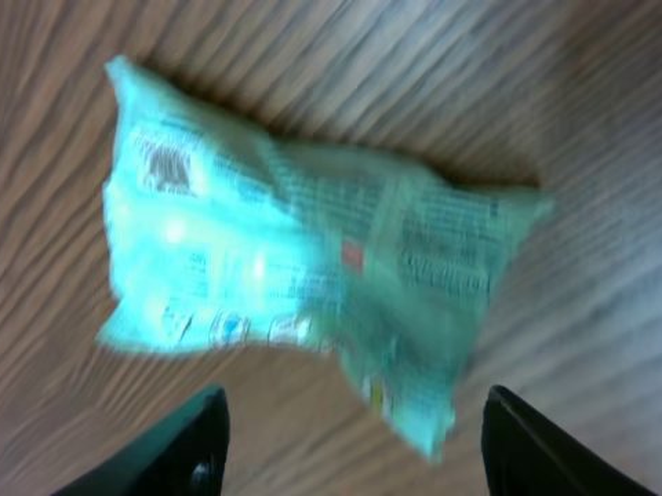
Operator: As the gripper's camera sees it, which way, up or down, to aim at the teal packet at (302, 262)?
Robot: Up
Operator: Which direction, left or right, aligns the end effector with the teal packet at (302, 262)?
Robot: Left
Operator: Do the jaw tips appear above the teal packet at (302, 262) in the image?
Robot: No
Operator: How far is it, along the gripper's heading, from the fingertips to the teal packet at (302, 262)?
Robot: 1.4 inches
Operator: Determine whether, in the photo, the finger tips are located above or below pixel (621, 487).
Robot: Above
